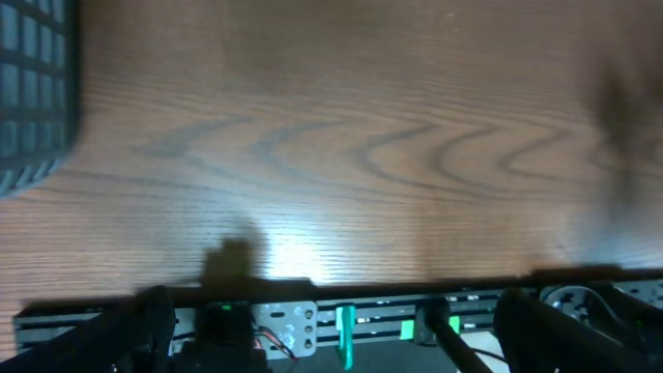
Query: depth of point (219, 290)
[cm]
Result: 38.4
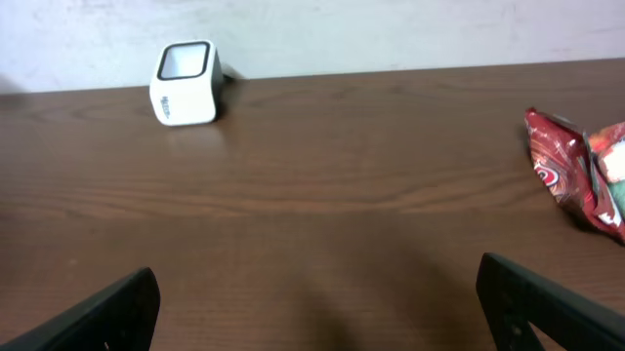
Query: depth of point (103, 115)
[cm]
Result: 51.3
